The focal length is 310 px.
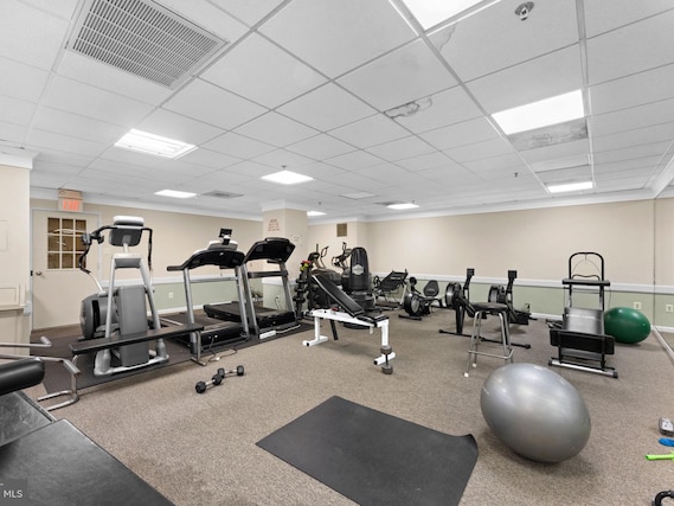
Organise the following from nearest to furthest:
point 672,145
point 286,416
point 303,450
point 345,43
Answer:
point 345,43, point 303,450, point 286,416, point 672,145

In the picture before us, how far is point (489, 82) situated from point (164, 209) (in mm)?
7130

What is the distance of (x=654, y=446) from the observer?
91.1 inches

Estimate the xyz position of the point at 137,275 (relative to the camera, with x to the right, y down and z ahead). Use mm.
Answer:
(-4404, 498, 6647)

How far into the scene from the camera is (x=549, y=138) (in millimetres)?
3275

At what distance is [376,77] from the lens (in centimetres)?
216

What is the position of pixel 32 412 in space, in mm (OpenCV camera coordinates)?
(-1942, 1019, 1890)

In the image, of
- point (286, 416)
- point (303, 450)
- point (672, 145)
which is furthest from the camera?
point (672, 145)

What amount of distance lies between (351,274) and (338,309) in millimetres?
1507

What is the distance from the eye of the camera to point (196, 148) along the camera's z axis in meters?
3.49

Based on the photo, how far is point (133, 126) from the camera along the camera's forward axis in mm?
2850

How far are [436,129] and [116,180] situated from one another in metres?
4.90

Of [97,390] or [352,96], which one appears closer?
[352,96]

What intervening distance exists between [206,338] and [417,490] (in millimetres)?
3434

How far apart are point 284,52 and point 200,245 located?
6877 mm

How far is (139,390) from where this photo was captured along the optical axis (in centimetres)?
297

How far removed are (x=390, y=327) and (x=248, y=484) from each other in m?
4.27

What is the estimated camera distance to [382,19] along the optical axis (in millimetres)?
1627

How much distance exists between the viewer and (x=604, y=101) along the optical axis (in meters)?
2.51

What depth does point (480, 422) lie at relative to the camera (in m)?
2.56

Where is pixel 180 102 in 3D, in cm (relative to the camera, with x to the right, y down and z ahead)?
(-126, -121, 243)

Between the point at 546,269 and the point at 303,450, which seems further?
the point at 546,269

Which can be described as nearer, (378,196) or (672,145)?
(672,145)
